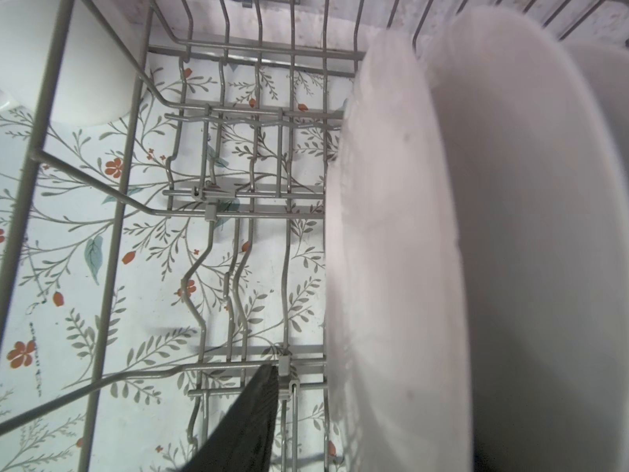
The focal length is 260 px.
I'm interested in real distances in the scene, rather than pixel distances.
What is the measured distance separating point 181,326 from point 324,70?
0.235m

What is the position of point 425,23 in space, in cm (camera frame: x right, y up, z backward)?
(10.5, 18.6, -23.7)

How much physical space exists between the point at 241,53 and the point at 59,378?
10.66 inches

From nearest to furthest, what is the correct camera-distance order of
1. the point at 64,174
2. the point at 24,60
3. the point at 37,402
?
the point at 24,60 → the point at 37,402 → the point at 64,174

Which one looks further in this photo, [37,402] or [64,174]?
[64,174]

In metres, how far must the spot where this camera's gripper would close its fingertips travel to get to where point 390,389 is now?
0.049

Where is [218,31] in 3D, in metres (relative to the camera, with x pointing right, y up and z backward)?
(-0.086, 0.173, -0.245)

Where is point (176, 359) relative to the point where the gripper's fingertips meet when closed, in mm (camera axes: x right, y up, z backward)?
(-107, -33, -104)

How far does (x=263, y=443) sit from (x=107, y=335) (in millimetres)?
180

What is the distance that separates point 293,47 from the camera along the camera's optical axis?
0.245 metres

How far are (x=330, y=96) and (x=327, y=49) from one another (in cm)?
4.7

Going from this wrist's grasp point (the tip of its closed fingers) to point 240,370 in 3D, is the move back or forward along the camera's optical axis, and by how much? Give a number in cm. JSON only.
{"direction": "forward", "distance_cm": 10.3}

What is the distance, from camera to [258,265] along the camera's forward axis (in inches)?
8.38

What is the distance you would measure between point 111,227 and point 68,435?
0.131 meters

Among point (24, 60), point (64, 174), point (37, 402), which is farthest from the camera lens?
point (64, 174)

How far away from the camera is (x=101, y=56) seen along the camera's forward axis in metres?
0.186

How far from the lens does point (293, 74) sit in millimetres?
241

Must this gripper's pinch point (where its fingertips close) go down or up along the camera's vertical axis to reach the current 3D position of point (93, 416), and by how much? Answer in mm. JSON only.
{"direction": "down", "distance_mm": 64}

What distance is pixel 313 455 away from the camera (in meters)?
0.192

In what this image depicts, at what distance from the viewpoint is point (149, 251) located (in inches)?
8.38

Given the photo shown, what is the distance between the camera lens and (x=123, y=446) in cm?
19.0

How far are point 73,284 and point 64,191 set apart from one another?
0.068 m

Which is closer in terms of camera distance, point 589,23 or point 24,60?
point 24,60

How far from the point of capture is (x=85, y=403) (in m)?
0.194

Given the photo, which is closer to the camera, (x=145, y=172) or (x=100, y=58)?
(x=100, y=58)

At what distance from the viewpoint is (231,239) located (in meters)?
0.215

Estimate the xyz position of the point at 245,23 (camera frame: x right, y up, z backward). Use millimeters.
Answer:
(-62, 180, -243)
